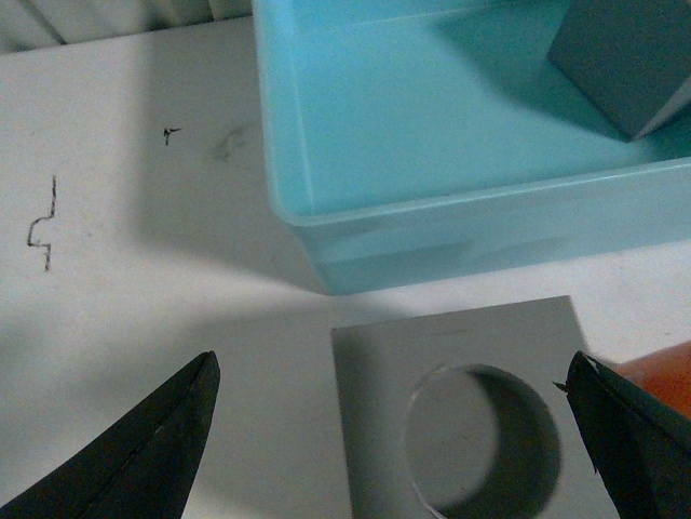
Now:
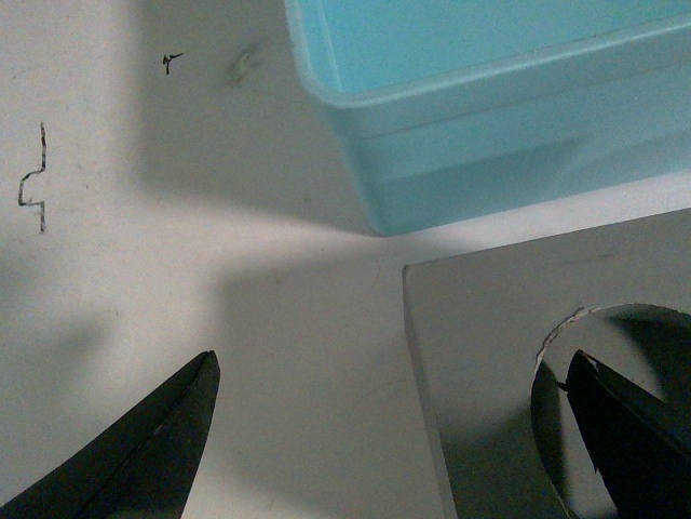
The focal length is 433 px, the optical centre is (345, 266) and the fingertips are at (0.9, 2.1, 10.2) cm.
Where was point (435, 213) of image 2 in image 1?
[372, 282]
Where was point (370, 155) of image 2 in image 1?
[320, 248]
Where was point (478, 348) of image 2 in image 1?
[375, 388]
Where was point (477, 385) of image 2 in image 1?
[372, 412]
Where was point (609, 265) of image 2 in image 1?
[463, 337]
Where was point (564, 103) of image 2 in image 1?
[457, 223]
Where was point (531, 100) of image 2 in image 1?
[433, 221]
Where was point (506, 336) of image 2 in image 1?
[393, 380]
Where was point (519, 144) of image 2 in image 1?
[428, 244]
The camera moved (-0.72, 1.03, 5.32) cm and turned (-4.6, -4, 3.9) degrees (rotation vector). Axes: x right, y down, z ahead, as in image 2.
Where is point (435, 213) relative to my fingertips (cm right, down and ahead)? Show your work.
Same point in image 1: (372, 282)
Lens distortion: small
Without the rotation = (372, 282) rotated by (4.6, 4, -3.9) degrees = (402, 244)
Disparity in x = 402 - 435 = -33 px
Pixels from centre = 402 - 345 = 57 px
Depth = (focal length * move right - pixels from centre * move ahead) / disparity = (433 * (-0.72) - 57 * 5.32) / (-33) = (-311.76 - 303.24) / (-33) = -615 / (-33) = 18.6 cm
Right of the camera = (x - centre x) * depth / focal length = (435 - 345) * 18.6 / 433 = 3.9 cm
Down from the camera = (y - centre y) * depth / focal length = (213 - 266) * 18.6 / 433 = -2.3 cm
Offset = (right, down, depth) - fingertips = (3.9, -2.3, 18.6) - (0.9, 2.1, 10.2) = (3.0, -4.4, 8.4) cm
Between the fingers? no
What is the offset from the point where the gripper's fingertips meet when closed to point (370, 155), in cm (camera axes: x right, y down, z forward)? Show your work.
Same point in image 1: (320, 248)
Lens distortion: small
Without the rotation = (320, 248) rotated by (4.6, 4, -3.9) degrees = (348, 214)
Disparity in y = 214 - 155 = 59 px
Pixels from centre = 214 - 266 = -52 px
Depth = (focal length * move down - pixels from centre * move ahead) / disparity = (433 * 1.03 - (-52) * 5.32) / 59 = (445.99 - (-276.64)) / 59 = 722.63 / 59 = 12.2 cm
Right of the camera = (x - centre x) * depth / focal length = (370 - 345) * 12.2 / 433 = 0.7 cm
Down from the camera = (y - centre y) * depth / focal length = (155 - 266) * 12.2 / 433 = -3.1 cm
Offset = (right, down, depth) - fingertips = (0.7, -3.1, 12.2) - (0.9, 2.1, 10.2) = (-0.2, -5.2, 2.0) cm
Between the fingers? no
